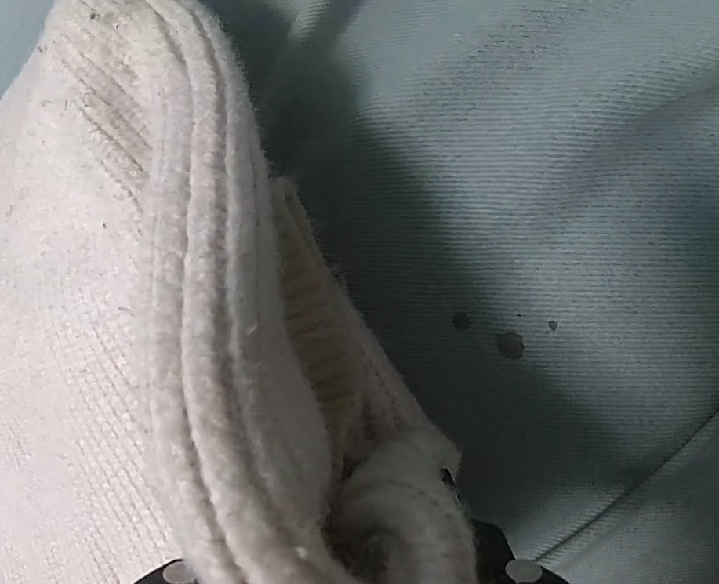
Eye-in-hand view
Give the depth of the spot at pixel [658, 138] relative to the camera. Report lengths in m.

Roughly 0.101 metres.

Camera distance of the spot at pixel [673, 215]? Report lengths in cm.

Roughly 10.1 centimetres.

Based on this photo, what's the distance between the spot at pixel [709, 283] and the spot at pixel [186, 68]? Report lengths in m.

Roughly 0.143 metres.

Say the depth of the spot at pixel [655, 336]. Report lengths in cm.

Roughly 10.4 centimetres.

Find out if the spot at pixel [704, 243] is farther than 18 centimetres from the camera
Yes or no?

No.

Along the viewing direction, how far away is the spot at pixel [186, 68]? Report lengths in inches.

Roughly 4.3 inches.

